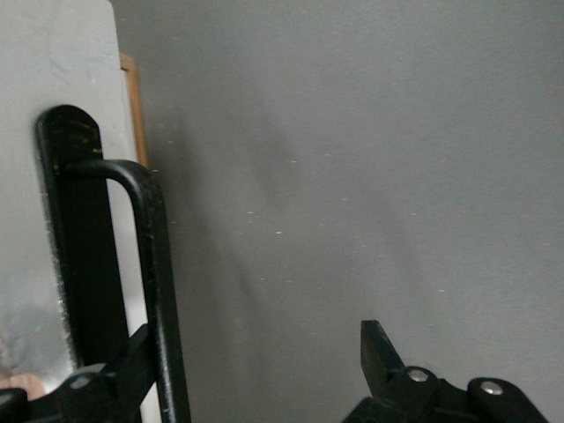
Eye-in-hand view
Report the point-to-point distance between pixel column 420, row 81 and the black bar handle at column 157, row 265. Looks like 22.4 centimeters.
Report the point-to-point distance between pixel column 18, row 65 and pixel column 141, row 307. Looks like 12.0 centimeters.
Report the point-to-point distance between pixel column 294, row 79 and pixel column 445, row 22. Looks like 11.3 centimeters.
Report the point-to-point distance between pixel column 258, row 226 and pixel column 248, row 159. Looks like 5.7 centimeters.
I'd like the distance from the camera to the black bar handle at column 157, row 265. Looks like 12.6 centimeters.
